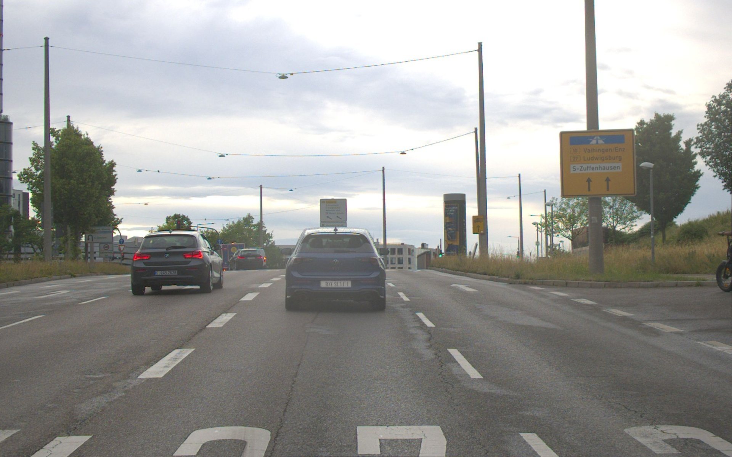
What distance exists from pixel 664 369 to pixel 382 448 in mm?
5678

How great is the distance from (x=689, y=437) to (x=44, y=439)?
459 cm

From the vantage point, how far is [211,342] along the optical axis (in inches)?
666

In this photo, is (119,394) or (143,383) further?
(143,383)

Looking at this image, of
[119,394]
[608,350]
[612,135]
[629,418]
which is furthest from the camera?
[612,135]

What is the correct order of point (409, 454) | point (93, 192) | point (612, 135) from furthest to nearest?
1. point (93, 192)
2. point (612, 135)
3. point (409, 454)

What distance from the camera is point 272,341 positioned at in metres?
16.7

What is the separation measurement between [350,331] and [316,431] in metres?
8.82

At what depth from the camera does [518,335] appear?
1761 centimetres

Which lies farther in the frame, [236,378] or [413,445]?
[236,378]

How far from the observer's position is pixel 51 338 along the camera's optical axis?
706 inches

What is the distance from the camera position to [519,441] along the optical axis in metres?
9.16

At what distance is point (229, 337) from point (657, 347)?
5567 millimetres

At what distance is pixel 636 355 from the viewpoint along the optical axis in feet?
49.9

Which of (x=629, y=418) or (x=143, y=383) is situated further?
(x=143, y=383)

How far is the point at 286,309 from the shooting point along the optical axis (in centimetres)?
2278

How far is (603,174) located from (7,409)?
2632 centimetres

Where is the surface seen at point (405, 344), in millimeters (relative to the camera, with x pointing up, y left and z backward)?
(-1508, -524, -16446)

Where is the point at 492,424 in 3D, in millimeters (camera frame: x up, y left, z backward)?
(-1516, -979, -9912)

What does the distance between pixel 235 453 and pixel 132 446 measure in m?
0.81

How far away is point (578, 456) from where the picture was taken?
8546 millimetres

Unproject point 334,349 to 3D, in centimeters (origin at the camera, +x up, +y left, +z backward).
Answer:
(-152, 35, -1586)

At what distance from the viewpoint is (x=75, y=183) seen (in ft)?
250
